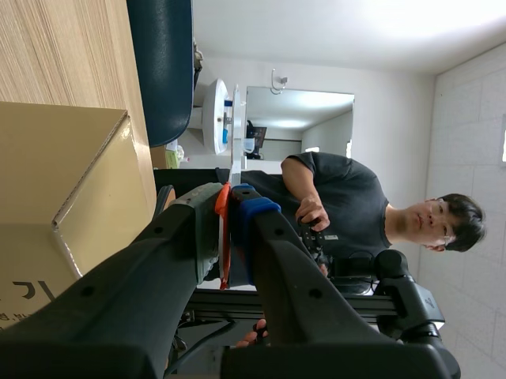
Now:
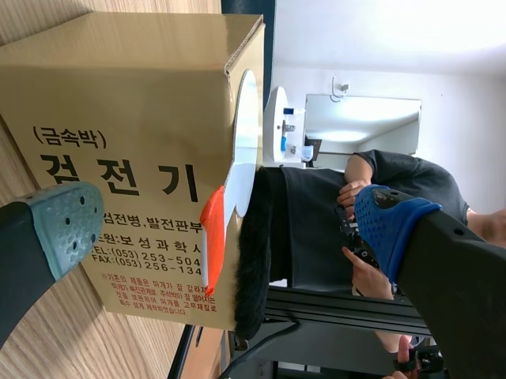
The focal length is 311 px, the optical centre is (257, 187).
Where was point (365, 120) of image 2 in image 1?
[307, 109]
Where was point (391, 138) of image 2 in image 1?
[329, 129]
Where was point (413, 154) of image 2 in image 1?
[348, 144]
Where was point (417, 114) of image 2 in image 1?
[351, 105]
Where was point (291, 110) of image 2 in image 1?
[231, 103]
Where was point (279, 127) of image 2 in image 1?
[220, 119]
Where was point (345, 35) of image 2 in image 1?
[282, 30]
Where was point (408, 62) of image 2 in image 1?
[342, 58]
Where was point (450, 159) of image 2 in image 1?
[380, 149]
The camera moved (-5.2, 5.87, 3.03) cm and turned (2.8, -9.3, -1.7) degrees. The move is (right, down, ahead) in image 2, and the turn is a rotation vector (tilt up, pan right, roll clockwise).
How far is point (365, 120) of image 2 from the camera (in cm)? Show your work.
In image 1: (307, 109)
Lens distortion: small
Corrected for the turn = (307, 109) rotated by (-2.8, 9.3, 1.7) degrees = (362, 124)
Shift in y = 124 - 120 = 4 px, too small to triangulate
Depth by eye ≈ 271.7 cm
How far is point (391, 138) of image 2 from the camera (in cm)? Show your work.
In image 1: (329, 129)
Lens distortion: small
Corrected for the turn = (329, 129) rotated by (-2.8, 9.3, 1.7) degrees = (386, 145)
Shift in y = 145 - 138 = 7 px, too small to triangulate
Depth by eye ≈ 279.6 cm
